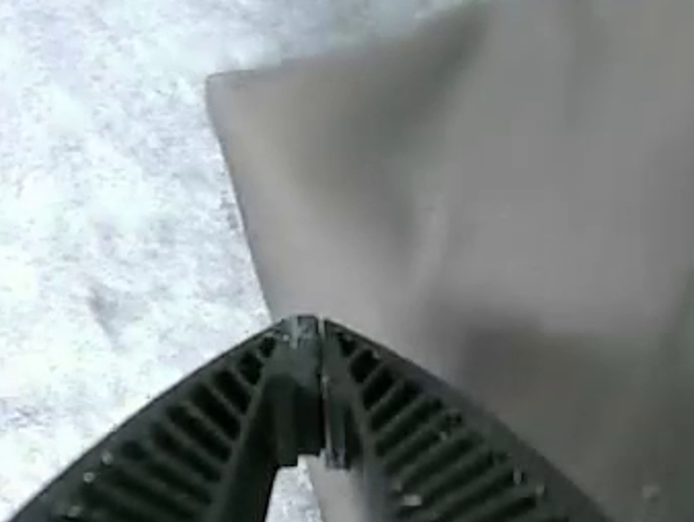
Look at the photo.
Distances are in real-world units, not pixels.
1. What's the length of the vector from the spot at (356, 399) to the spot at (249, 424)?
It's about 1.3 centimeters.
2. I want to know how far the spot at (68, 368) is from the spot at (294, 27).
Somewhere around 8.0 centimeters.
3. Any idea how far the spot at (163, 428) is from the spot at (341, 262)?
They're about 6.9 centimeters apart.
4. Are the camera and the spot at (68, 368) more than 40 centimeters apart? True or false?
False.
